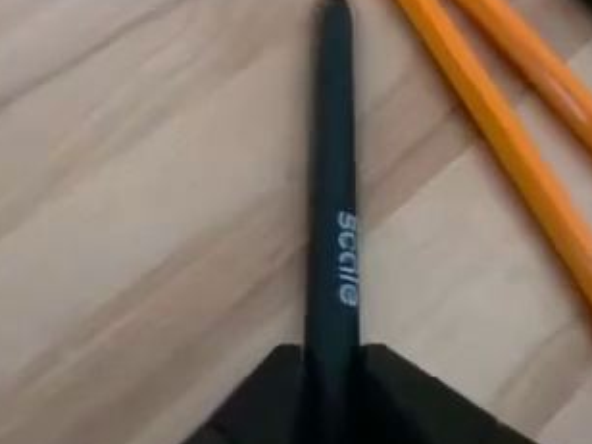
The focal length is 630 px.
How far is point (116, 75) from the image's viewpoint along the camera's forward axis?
0.095m

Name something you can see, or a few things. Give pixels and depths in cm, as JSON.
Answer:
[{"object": "black pen", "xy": [331, 206], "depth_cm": 9.1}]

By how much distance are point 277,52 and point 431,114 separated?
0.085 ft

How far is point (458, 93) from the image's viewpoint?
10.1 centimetres

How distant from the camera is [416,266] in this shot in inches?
3.55

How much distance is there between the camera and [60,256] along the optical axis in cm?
8.4

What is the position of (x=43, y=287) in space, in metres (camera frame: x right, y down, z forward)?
(-0.035, 0.009, 0.083)

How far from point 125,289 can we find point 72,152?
2.2 centimetres

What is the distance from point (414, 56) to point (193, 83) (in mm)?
36

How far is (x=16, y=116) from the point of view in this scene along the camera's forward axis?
0.299 feet

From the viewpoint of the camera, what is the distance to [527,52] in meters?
0.102

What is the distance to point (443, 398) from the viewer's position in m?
0.077

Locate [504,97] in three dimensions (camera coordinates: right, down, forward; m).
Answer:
(0.033, -0.020, 0.103)

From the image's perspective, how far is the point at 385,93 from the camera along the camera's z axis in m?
0.101

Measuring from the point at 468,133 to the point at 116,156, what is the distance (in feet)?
0.177
